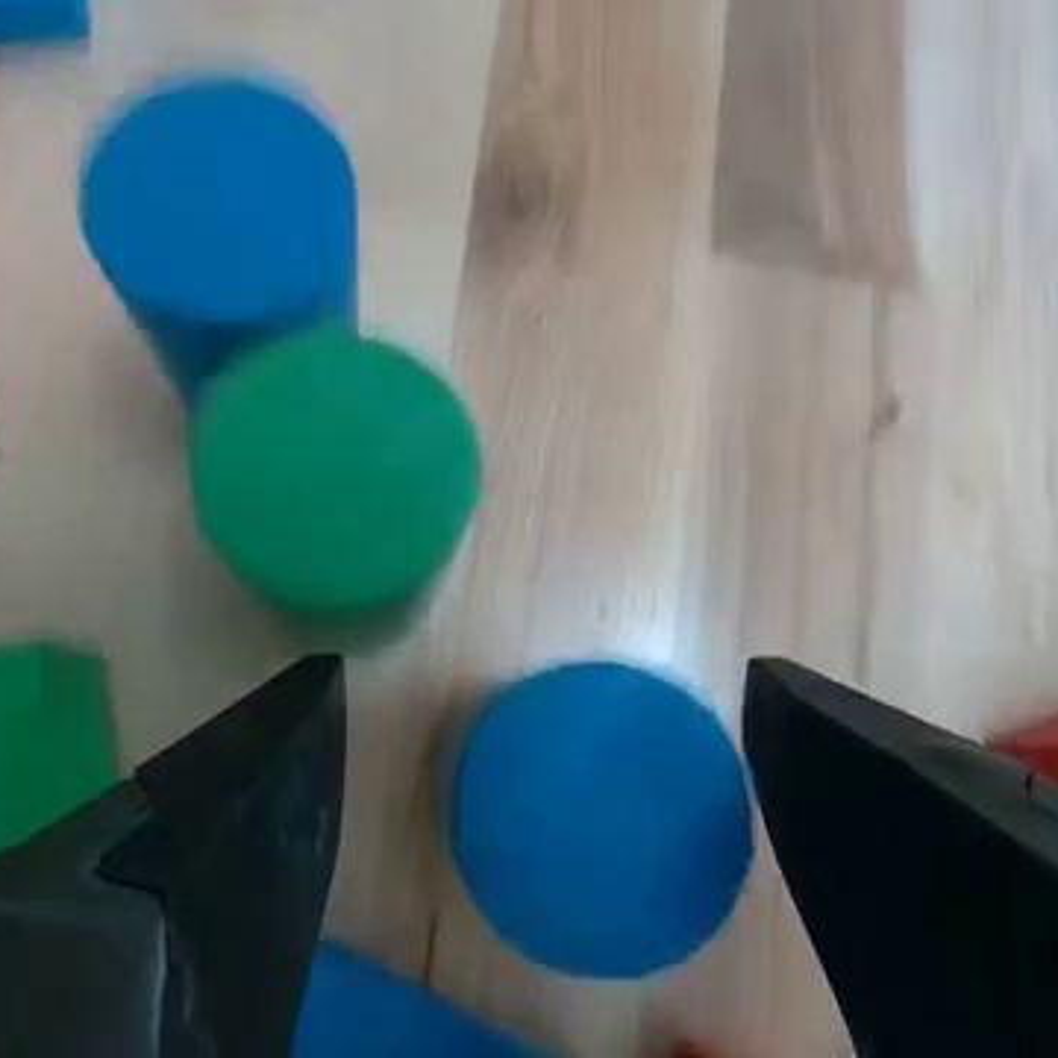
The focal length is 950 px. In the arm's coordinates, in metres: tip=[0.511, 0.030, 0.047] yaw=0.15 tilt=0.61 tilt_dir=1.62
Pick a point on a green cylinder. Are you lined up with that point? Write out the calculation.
Green cylinder: pixel (339, 474)
Where the gripper would land if lowered straight down: (569, 694)
Error right in the image ≈ -0.026 m
Error up in the image ≈ 0.021 m
Image right, in the arm's axes = (cos(yaw), sin(yaw)) = (cos(0.15), sin(0.15)) = (0.989, 0.149)
Image up, in the arm's axes = (-sin(yaw), cos(yaw)) = (-0.149, 0.989)
Move = error right × image right + error up × image up = -0.026 × (0.989, 0.149) + 0.021 × (-0.149, 0.989) = (-0.029, 0.017) m
New position = tip + move = (0.511, 0.030) + (-0.029, 0.017) = (0.482, 0.047) m
Length of the move = √((-0.029)² + 0.017²) = 0.034 m
Lined up (within 0.02 m)? 0.034 ≥ 0.02, so no
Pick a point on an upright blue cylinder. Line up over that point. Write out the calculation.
Upright blue cylinder: pixel (606, 818)
Where the gripper would land if lowered straight down: (569, 694)
Error right in the image ≈ 0.001 m
Error up in the image ≈ -0.012 m
Image right, in the arm's axes = (cos(yaw), sin(yaw)) = (cos(0.15), sin(0.15)) = (0.989, 0.149)
Image up, in the arm's axes = (-sin(yaw), cos(yaw)) = (-0.149, 0.989)
Move = error right × image right + error up × image up = 0.001 × (0.989, 0.149) + (-0.012) × (-0.149, 0.989) = (0.003, -0.012) m
New position = tip + move = (0.511, 0.030) + (0.003, -0.012) = (0.514, 0.018) m
Length of the move = √(0.003² + (-0.012)²) = 0.012 m
Lined up already (within 0.02 m)? 0.012 < 0.02, so yes
